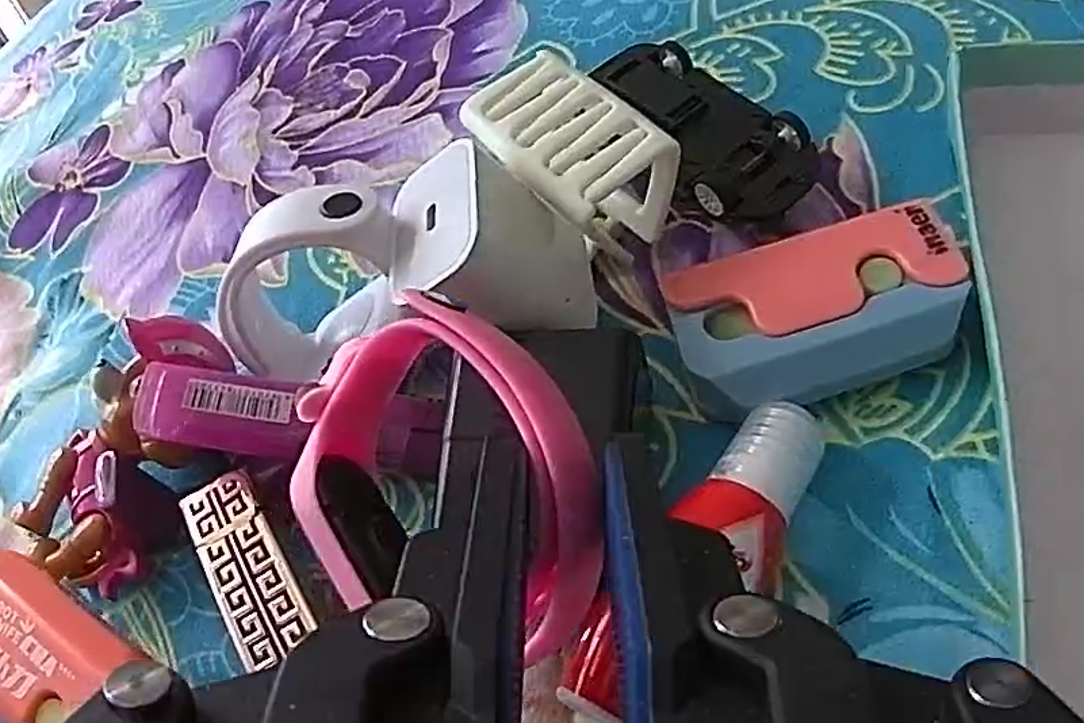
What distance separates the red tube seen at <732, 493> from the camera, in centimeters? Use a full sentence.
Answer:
The z-distance from the camera to the red tube seen at <732, 493> is 15.2 centimeters.
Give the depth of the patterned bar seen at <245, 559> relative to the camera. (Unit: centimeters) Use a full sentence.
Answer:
From where the picture was taken, the patterned bar seen at <245, 559> is about 16.9 centimeters away.
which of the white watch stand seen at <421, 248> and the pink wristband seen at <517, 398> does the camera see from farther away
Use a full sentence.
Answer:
Checking the white watch stand seen at <421, 248> against the pink wristband seen at <517, 398>, the farther from the camera turns out to be the white watch stand.
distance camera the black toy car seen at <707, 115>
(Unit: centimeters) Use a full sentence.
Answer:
The distance from the camera to the black toy car seen at <707, 115> is 22.3 centimeters.
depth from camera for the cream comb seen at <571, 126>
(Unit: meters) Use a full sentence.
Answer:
Relative to the camera, the cream comb seen at <571, 126> sits at a depth of 0.198 meters.
